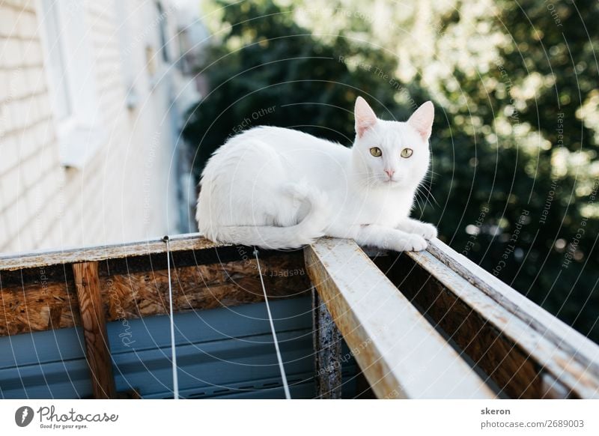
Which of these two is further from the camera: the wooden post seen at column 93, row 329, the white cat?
the white cat
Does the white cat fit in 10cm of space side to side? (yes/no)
no
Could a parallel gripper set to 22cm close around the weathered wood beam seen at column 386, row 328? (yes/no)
yes
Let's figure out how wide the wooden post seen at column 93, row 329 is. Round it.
4cm
